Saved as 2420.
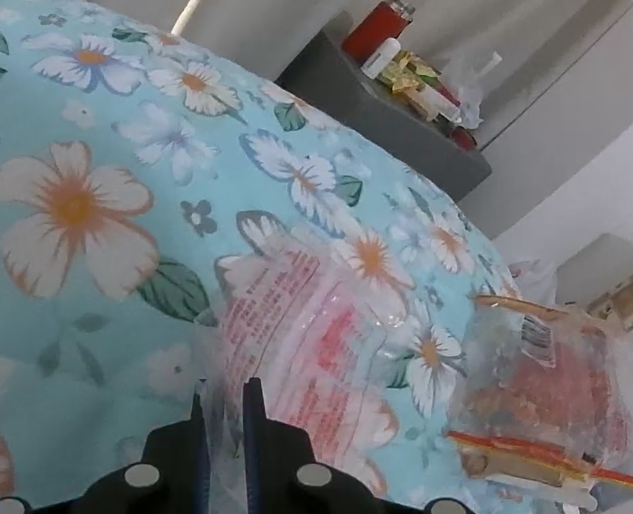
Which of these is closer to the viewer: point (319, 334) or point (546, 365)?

Point (319, 334).

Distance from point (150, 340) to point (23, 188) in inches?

3 inches.

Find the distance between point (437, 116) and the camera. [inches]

40 inches.

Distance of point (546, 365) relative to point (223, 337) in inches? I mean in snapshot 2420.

8 inches.

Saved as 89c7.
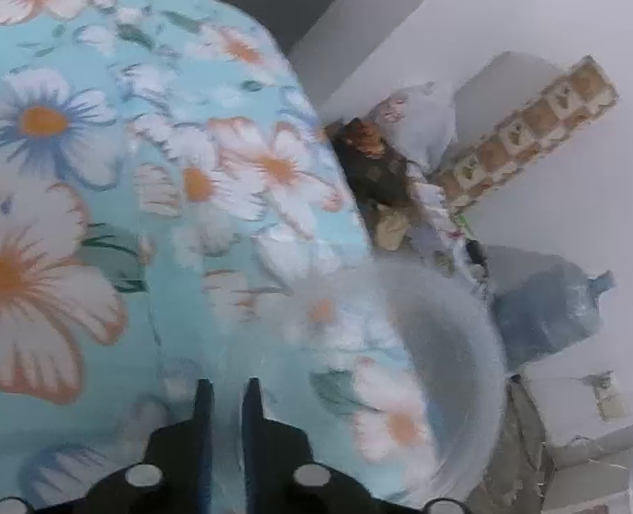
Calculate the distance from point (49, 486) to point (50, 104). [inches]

5 inches.

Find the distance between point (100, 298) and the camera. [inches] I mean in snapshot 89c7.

4 inches.

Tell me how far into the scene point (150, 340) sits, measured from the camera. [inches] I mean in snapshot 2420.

5 inches.

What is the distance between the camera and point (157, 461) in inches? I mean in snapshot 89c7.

3 inches.

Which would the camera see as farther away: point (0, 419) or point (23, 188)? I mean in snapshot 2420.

Point (23, 188).

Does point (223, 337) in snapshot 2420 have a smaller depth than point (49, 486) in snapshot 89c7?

No.

